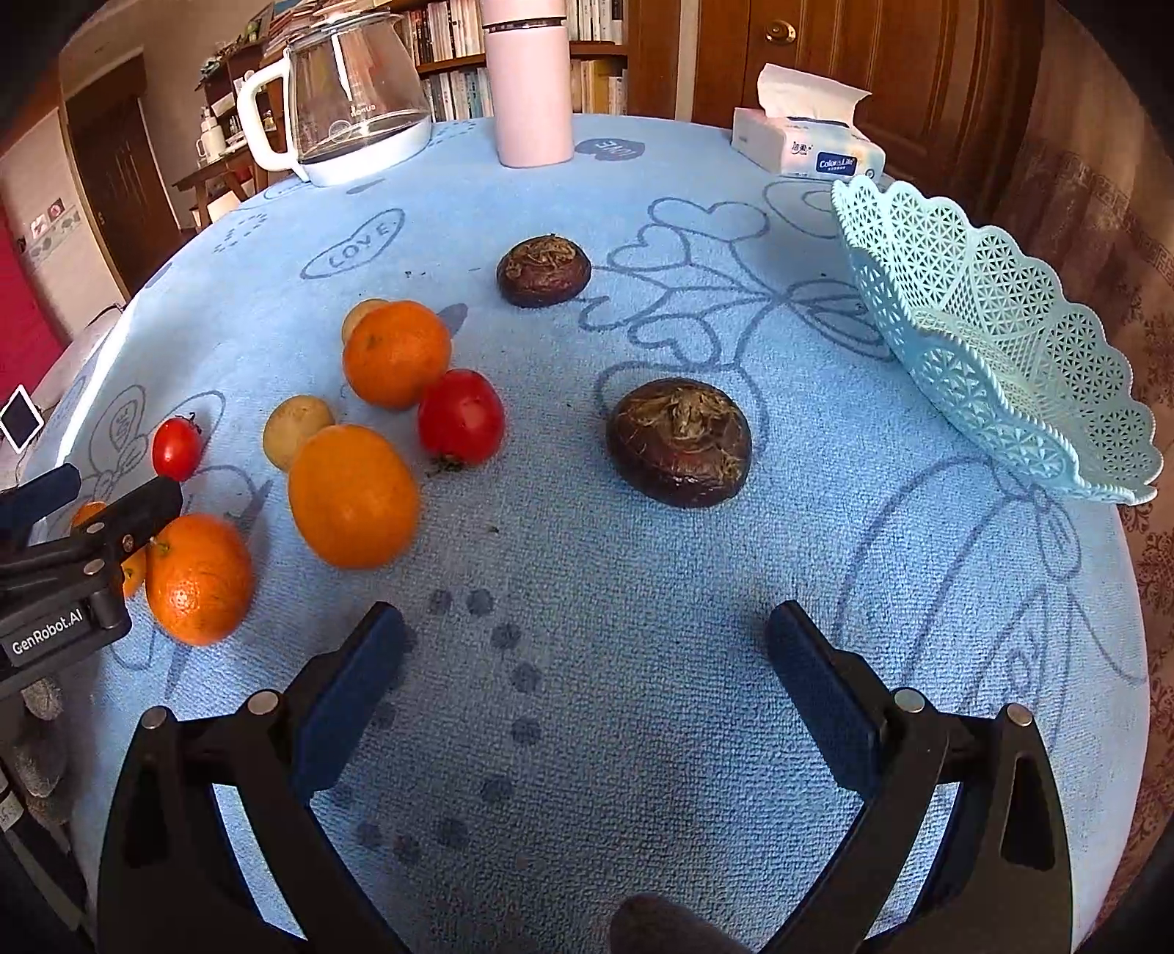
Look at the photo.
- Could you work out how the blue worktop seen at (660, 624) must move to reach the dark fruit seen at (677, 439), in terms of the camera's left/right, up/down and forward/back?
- Right by 5 millimeters, then up by 48 millimeters, then forward by 7 millimeters.
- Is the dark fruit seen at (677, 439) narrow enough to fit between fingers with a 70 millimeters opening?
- Yep.
